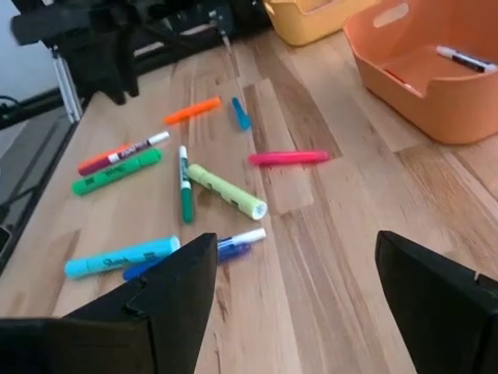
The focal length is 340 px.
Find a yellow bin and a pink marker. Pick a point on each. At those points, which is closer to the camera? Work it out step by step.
Yellow bin: pixel (307, 20), depth: about 53.1 cm
Pink marker: pixel (302, 156), depth: about 35.4 cm
Depths: 35.4 < 53.1
Closer: pink marker
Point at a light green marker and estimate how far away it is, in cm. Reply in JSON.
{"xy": [252, 206], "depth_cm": 31.4}
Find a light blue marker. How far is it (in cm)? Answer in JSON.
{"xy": [150, 250], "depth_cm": 31.4}
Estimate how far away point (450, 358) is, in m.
0.070
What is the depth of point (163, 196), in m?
0.391
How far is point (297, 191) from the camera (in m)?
0.331
